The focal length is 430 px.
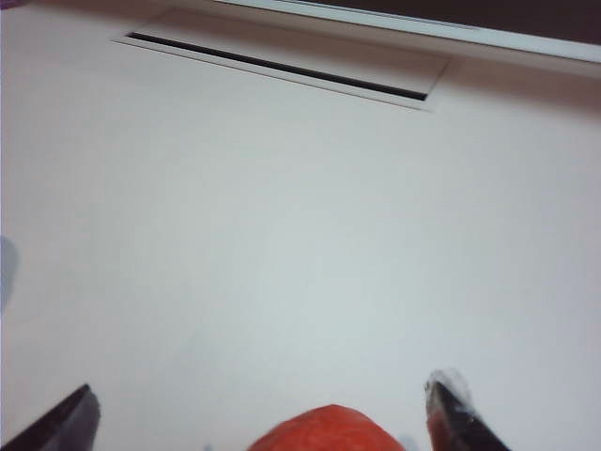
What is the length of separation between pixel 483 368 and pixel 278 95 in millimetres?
321

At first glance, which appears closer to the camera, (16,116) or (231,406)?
(231,406)

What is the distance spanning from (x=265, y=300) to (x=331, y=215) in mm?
84

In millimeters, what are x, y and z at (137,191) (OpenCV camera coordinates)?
(-131, -26, 334)

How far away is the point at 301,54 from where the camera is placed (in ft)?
1.65

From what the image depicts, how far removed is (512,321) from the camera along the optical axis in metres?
0.24

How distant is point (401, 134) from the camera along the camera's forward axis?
37.6 cm

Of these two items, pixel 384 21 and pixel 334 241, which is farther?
pixel 384 21

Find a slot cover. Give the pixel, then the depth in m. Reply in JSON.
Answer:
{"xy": [282, 67], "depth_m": 0.480}

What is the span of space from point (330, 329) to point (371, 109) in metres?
0.24

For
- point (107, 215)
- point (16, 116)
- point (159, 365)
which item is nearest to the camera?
point (159, 365)

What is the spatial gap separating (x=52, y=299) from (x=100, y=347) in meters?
0.05

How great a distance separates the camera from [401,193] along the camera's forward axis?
12.59 inches

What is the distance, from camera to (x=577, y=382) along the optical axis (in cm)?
21.1

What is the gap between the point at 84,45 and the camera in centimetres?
54.8

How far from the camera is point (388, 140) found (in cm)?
36.9

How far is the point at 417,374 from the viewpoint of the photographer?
218mm

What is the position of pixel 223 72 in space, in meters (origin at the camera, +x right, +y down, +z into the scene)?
(-0.092, -0.168, 0.476)
